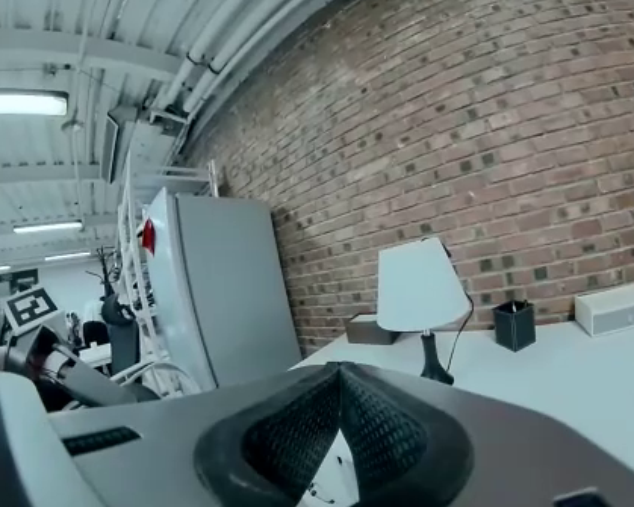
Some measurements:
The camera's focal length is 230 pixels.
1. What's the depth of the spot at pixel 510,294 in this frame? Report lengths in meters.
0.613 meters.
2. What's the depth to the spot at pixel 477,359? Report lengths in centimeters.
52.1 centimeters.
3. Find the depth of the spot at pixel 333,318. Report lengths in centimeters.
112.8 centimeters.
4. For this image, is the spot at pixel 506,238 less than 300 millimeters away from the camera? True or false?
False.
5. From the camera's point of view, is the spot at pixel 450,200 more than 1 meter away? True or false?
False.
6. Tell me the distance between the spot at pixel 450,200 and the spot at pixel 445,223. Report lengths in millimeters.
83 millimeters.
